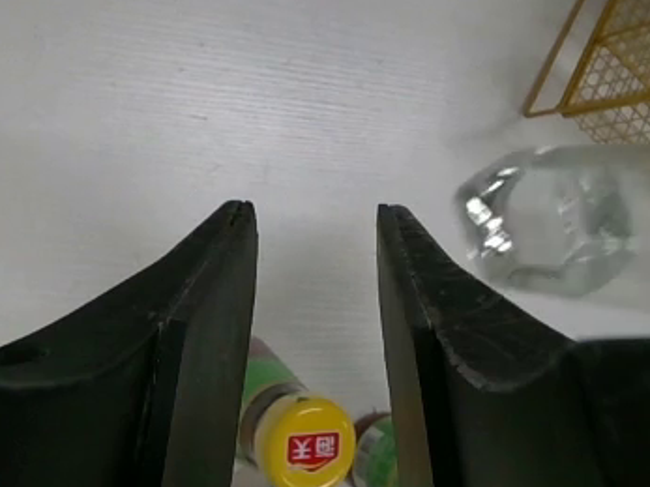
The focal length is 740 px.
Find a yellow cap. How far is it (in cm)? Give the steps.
Pixel: (304, 433)
Edge pixels: (255, 448), (354, 448)
Size in the image = 354 - 255 = 99 px
Real size ≈ 3.3 cm
Depth = focal length × real size / size in the image = 740 × 3.3 / 99 = 24.7 cm
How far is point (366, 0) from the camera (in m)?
0.484
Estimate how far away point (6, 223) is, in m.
0.375
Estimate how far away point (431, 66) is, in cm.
50.1
